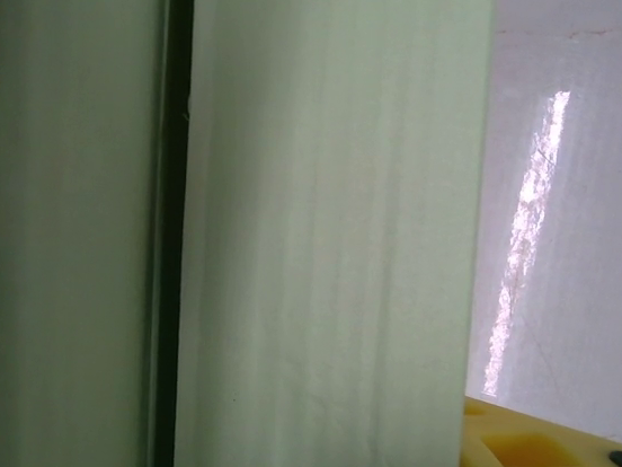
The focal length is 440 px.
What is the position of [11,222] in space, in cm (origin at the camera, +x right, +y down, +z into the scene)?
(-3.4, -0.1, 4.8)

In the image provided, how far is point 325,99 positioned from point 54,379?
4.8 centimetres

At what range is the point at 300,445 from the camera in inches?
2.35

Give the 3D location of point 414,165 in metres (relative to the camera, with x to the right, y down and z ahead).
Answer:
(0.014, -0.009, 0.060)

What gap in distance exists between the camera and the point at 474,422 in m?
0.07

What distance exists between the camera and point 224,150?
2.31 inches

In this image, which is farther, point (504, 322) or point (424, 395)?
point (504, 322)

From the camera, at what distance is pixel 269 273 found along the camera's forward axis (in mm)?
59

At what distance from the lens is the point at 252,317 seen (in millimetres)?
59

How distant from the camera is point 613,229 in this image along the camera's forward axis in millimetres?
164

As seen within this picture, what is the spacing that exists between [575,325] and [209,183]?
15.7cm

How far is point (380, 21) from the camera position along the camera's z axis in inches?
2.32

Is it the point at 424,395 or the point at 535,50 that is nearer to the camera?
the point at 424,395

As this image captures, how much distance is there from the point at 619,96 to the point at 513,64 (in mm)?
40

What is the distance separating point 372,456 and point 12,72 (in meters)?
0.07

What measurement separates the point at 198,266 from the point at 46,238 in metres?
0.02

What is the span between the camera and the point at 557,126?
16.3 centimetres

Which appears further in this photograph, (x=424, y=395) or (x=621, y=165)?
(x=621, y=165)

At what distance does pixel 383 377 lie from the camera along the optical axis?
0.197 feet

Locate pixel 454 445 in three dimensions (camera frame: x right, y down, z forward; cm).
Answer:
(2.0, 2.9, 6.1)
